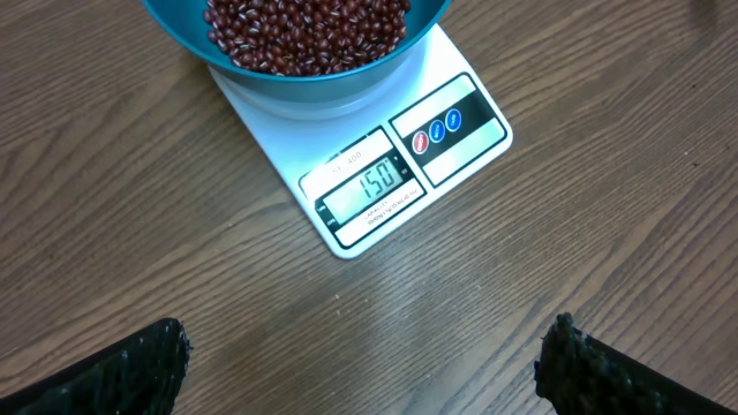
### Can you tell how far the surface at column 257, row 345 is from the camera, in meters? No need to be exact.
0.24 m

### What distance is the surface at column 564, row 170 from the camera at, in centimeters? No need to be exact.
28 cm

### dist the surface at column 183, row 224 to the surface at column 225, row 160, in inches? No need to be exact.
2 in

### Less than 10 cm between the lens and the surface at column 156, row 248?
no

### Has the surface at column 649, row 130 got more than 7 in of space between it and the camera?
yes

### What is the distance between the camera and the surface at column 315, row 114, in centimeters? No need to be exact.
23 cm

